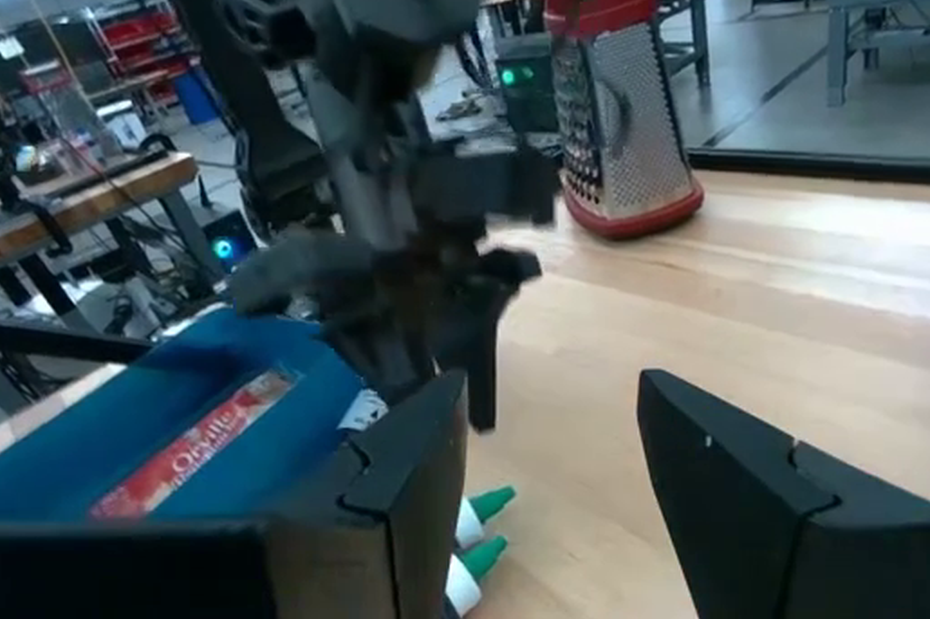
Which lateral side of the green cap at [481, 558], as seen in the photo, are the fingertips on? right
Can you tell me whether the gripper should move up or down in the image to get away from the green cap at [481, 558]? up
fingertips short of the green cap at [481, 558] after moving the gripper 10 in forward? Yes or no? no
